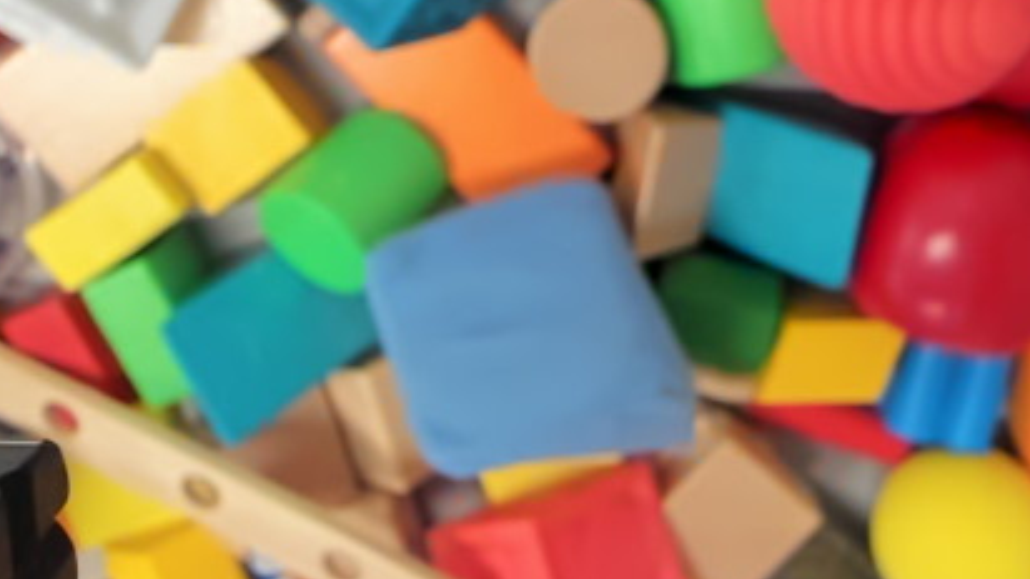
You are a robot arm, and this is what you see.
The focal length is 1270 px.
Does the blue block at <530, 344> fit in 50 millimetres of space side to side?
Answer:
No.
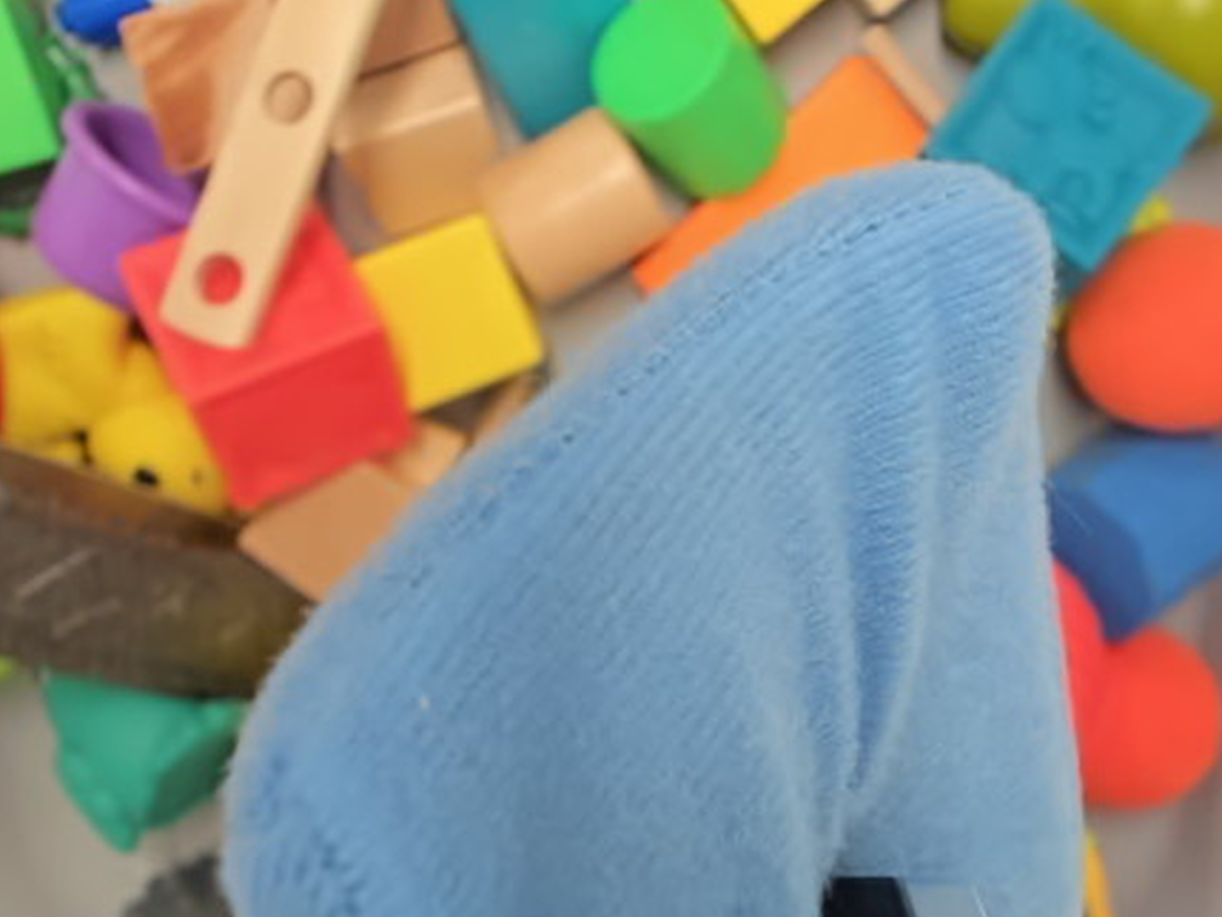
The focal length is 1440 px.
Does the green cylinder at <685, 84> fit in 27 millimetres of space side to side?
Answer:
No.
